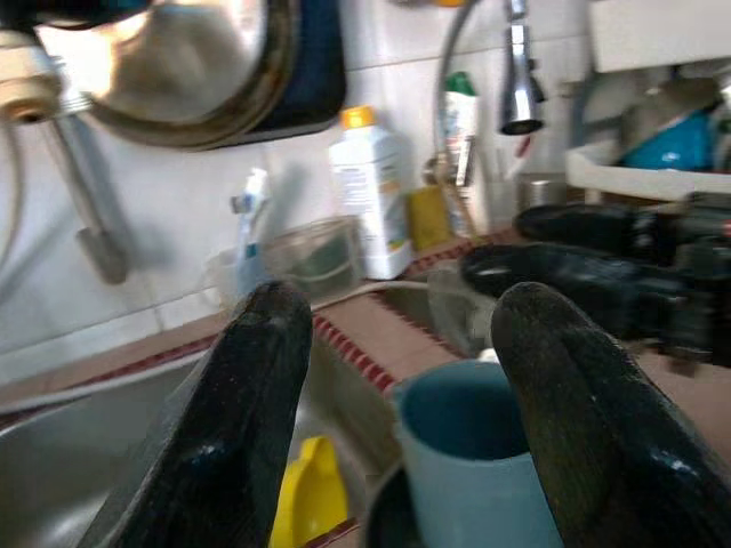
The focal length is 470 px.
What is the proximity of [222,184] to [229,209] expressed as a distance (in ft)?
0.11

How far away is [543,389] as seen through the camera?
0.08 m

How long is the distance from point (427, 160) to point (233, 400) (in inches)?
27.43

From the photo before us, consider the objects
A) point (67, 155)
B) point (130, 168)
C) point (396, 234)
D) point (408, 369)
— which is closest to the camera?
point (408, 369)

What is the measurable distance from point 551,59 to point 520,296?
2.716ft

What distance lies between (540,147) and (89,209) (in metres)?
0.66

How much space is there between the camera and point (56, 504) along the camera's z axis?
1.613 ft

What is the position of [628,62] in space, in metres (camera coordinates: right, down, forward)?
(0.371, -0.298, 0.634)

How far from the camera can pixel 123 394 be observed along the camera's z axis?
507mm

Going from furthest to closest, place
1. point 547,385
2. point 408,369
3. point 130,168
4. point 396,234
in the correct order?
point 396,234 > point 130,168 > point 408,369 > point 547,385

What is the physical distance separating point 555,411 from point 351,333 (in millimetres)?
441

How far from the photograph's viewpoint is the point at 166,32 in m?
0.46

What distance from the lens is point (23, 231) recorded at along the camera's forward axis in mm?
498

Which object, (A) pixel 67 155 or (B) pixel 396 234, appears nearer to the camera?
(A) pixel 67 155

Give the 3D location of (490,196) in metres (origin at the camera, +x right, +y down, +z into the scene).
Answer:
(0.199, -0.122, 0.723)

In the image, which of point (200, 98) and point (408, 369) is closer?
point (408, 369)

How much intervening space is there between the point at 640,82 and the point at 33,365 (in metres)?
0.97

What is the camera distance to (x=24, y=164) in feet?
1.58

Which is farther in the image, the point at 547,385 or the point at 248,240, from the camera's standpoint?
the point at 248,240

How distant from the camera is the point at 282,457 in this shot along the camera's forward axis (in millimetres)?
80

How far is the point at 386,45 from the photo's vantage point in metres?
0.65

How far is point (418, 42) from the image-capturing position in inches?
26.22

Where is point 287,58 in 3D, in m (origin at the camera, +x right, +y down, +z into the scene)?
(-0.088, -0.246, 0.521)
